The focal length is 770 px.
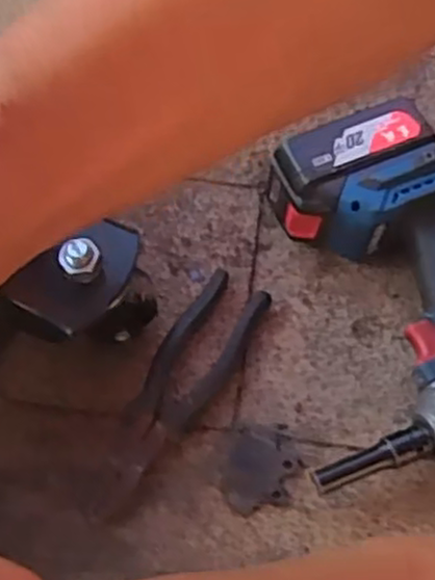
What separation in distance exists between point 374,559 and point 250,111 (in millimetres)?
161

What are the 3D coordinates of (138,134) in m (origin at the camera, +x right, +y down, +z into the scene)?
(-0.019, -0.038, 0.188)

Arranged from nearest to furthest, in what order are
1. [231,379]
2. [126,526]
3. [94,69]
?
[94,69], [126,526], [231,379]

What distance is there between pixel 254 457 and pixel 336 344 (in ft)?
0.342

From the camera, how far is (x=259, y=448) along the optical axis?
51.2cm

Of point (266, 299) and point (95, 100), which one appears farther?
point (266, 299)

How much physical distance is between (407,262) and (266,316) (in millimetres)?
112

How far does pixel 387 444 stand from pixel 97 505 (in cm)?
18.6

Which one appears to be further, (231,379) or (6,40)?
(231,379)

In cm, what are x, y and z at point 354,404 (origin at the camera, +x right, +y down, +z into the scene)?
(9.4, 8.0, 53.2)

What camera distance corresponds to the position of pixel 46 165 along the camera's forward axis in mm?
179

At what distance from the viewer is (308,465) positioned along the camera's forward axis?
509 mm

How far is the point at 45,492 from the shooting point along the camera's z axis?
0.496 meters

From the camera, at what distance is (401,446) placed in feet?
1.579

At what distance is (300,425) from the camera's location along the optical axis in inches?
20.62

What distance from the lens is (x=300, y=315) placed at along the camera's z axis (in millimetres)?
562

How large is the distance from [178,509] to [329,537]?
0.098 m

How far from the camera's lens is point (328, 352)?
550 mm

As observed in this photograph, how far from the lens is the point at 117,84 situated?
180 mm

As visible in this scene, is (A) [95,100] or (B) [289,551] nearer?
(A) [95,100]

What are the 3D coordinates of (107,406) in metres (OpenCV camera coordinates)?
(-0.078, 0.083, 0.532)

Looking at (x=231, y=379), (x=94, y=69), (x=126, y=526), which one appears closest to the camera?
(x=94, y=69)

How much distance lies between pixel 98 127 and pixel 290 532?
37.2 centimetres
